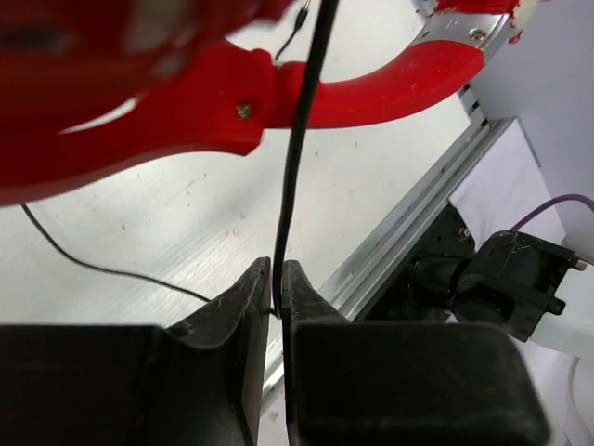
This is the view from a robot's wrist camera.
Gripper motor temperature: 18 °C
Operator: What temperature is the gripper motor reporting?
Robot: The gripper motor is reporting 18 °C.
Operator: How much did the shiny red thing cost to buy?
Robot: I can't tell its price from the photo.
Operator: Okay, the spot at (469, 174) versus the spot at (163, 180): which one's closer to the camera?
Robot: spot at (163, 180)
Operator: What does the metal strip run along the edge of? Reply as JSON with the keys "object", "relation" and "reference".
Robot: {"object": "metal strip", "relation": "along the edge of", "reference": "white surface"}
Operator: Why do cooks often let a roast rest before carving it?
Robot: Resting helps the meat hold on to its juices when it is cut.
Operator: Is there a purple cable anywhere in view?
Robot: Yes, there is a purple cable on the right side.
